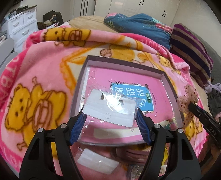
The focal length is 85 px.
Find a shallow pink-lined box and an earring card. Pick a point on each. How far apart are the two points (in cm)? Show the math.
Shallow pink-lined box: at (171, 88), depth: about 25.8 cm
Earring card: at (110, 109), depth: about 9.7 cm
Difference across the image: about 22.9 cm
Depth difference = 25.8 - 9.7 = 16.1 cm
Straight-line distance = sqrt(difference across the image^2 + depth difference^2) = sqrt(22.9^2 + 16.1^2) = 28.0 cm
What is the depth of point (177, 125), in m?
0.194
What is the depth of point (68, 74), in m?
0.223
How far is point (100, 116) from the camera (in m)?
0.093
